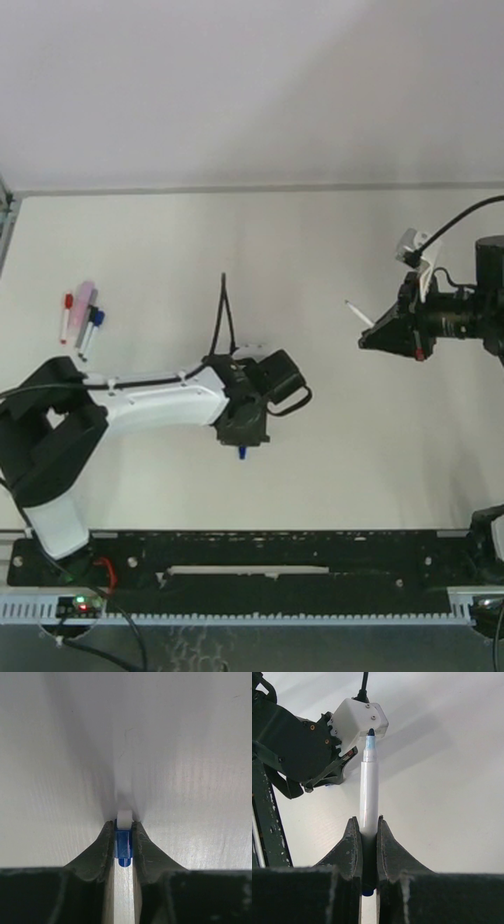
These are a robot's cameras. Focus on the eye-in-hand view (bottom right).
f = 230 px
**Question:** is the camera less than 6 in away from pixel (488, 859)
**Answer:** no

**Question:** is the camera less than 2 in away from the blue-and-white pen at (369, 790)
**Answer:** no

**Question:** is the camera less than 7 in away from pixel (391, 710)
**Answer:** no

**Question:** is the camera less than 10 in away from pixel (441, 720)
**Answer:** no

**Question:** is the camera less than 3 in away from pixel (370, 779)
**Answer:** no

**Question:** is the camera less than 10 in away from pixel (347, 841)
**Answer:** yes

